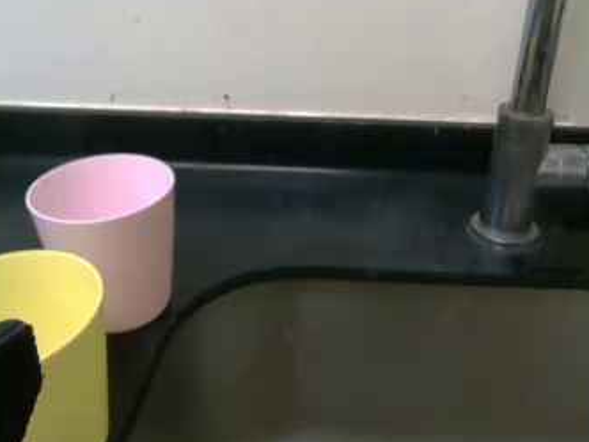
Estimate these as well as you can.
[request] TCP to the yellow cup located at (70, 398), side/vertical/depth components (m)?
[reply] Left by 0.099 metres, down by 0.111 metres, forward by 0.084 metres.
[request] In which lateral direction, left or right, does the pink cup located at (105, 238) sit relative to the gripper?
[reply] Left.
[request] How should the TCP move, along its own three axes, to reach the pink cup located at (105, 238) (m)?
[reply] Left by 0.111 metres, down by 0.095 metres, forward by 0.167 metres.
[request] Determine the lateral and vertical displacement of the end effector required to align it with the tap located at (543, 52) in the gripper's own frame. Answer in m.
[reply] Right by 0.138 metres, down by 0.037 metres.
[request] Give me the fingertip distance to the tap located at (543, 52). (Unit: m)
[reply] ~0.326 metres.
